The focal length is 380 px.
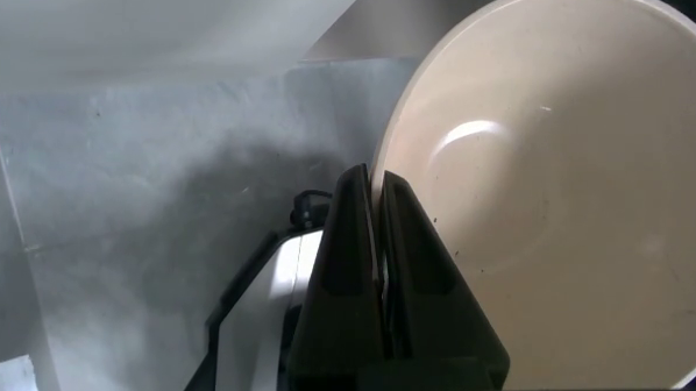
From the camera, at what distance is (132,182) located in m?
0.640

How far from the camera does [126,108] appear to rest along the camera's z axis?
0.626 meters

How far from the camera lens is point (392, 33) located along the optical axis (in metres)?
0.669

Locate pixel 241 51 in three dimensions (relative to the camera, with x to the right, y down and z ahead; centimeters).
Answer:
(-11.7, -15.8, 41.4)

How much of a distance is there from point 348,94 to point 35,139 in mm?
542

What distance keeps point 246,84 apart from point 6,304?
503mm

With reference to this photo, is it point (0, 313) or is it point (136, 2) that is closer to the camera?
point (136, 2)

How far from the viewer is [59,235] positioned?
606 millimetres

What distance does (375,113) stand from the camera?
810 millimetres

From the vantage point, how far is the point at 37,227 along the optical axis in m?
0.592

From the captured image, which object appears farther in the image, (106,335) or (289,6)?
(106,335)

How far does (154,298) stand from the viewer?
0.678 meters

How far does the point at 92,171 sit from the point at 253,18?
0.465m

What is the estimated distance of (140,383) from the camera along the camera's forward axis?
0.689m

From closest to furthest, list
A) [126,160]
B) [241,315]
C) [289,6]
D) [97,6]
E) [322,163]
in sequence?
[97,6] < [289,6] < [241,315] < [126,160] < [322,163]

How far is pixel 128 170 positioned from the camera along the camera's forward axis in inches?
25.08

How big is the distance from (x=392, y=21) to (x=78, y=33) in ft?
1.660

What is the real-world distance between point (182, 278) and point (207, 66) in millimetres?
413

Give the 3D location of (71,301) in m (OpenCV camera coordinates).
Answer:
(-0.465, 0.179, 0.622)

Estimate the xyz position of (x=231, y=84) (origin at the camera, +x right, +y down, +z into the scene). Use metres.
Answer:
(-0.214, -0.203, 0.689)

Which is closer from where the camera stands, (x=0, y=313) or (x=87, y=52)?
(x=87, y=52)

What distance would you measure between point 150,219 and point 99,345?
238 mm

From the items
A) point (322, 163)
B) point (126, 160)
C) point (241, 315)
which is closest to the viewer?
point (241, 315)
